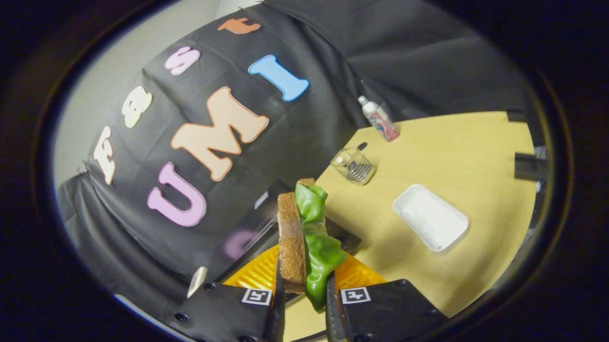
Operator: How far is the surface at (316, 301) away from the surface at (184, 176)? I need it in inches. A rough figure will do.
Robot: 29 in
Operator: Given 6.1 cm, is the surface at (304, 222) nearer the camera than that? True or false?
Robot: false
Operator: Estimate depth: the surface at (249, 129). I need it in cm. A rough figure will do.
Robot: 66 cm
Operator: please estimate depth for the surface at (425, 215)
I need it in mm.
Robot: 242 mm
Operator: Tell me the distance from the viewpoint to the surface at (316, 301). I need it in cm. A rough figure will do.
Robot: 7 cm
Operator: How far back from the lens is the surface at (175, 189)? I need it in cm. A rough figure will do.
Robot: 58 cm
